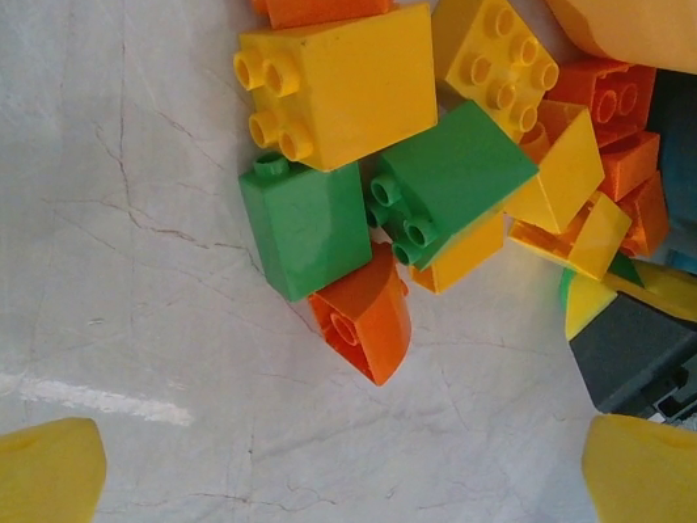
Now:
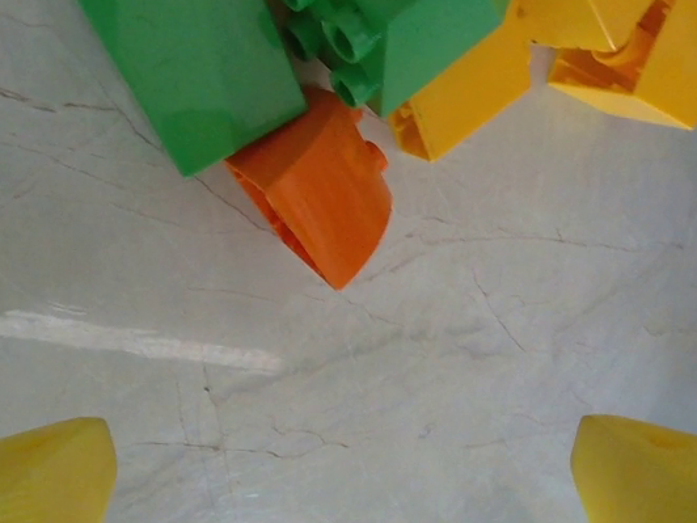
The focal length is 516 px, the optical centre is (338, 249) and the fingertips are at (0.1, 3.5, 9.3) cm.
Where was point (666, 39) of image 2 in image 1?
[589, 225]
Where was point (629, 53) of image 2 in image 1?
[566, 230]
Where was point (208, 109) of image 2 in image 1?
[317, 260]
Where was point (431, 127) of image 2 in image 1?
[440, 272]
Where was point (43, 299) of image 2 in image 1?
[164, 377]
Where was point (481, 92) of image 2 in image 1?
[474, 251]
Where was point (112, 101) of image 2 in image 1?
[243, 242]
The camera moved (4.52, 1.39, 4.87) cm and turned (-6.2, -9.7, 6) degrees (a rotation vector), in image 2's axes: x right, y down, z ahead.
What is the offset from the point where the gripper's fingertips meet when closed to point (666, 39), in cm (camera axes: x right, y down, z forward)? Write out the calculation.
Same point in image 1: (589, 225)
Lens distortion: small
With the camera's turn undone = (589, 225) rotated by (6.2, 9.7, -6) degrees = (705, 128)
Disparity in y = 128 − 39 = 89 px
Pixels from centre = 128 − 249 = -121 px
Depth = (focal length × move down − pixels from centre × move ahead) ÷ disparity = (516 × 1.39 − (-121) × 4.87) ÷ 89 = (717.24 − (-589.27)) ÷ 89 = 1306.51 ÷ 89 = 14.7 cm
Right of the camera ≈ 9.5 cm
Down from the camera ≈ -6.1 cm
Offset = (right, down, depth) − fingertips = (9.5, -6.1, 14.7) − (0.1, 3.5, 9.3) = (9.4, -9.6, 5.4) cm
Would closing now pinch that exact spot? no
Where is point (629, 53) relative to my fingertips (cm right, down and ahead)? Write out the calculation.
Same point in image 1: (566, 230)
Lens distortion: small
With the camera's turn undone = (566, 230) rotated by (6.2, 9.7, -6) degrees = (677, 138)
Disparity in y = 138 − 53 = 85 px
Pixels from centre = 138 − 249 = -111 px
Depth = (focal length × move down − pixels from centre × move ahead) ÷ disparity = (516 × 1.39 − (-111) × 4.87) ÷ 85 = (717.24 − (-540.57)) ÷ 85 = 1257.81 ÷ 85 = 14.8 cm
Right of the camera ≈ 8.5 cm
Down from the camera ≈ -5.7 cm
Offset = (right, down, depth) − fingertips = (8.5, -5.7, 14.8) − (0.1, 3.5, 9.3) = (8.4, -9.2, 5.5) cm
Would closing now pinch that exact spot? no
